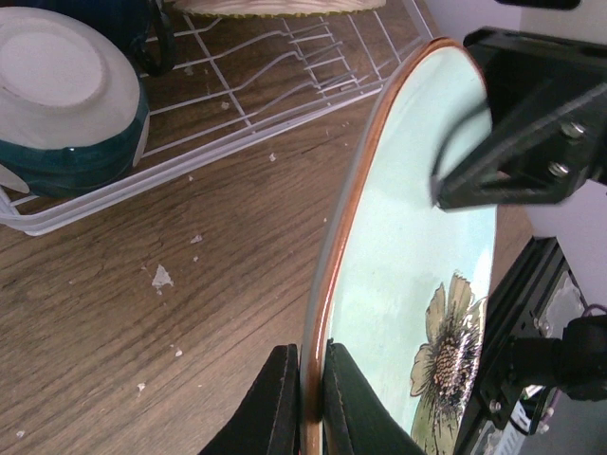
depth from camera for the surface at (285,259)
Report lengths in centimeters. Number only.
35.3

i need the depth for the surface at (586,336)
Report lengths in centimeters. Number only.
42.8

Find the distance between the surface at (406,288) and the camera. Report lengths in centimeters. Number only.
15.8

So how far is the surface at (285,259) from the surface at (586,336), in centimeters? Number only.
36.8

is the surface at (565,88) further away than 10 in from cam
no

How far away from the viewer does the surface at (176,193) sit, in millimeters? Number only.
308

